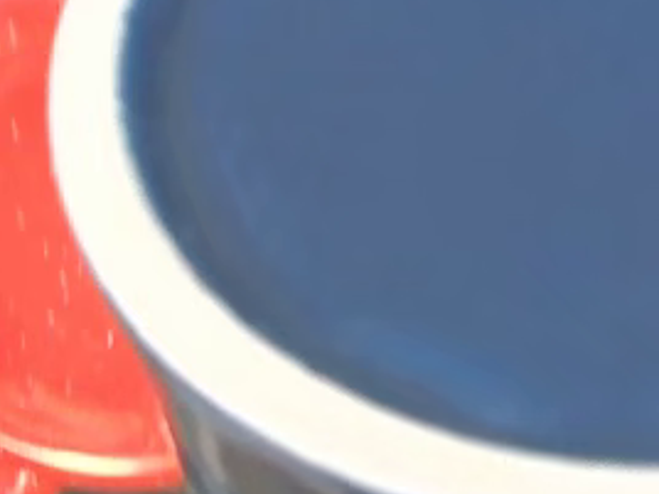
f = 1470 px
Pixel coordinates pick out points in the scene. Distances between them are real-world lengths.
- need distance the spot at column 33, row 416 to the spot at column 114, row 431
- 1.2 centimetres
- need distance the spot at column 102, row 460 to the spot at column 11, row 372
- 1.9 centimetres
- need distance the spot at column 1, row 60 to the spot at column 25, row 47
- 0.4 centimetres
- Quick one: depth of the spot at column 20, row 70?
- 20.7 centimetres
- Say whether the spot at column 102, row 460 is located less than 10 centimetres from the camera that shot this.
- No
